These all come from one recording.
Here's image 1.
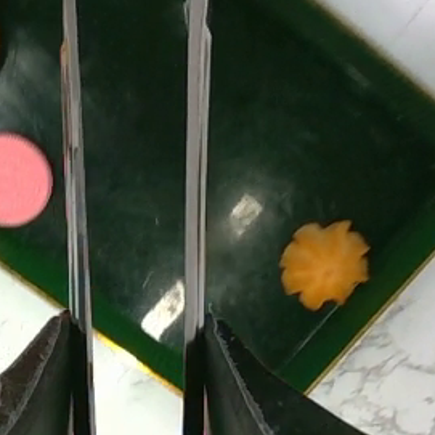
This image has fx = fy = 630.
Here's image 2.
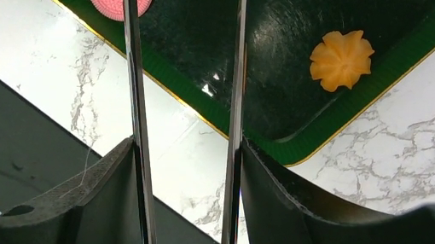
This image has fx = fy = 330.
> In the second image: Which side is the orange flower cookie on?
Right
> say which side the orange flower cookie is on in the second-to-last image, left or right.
Right
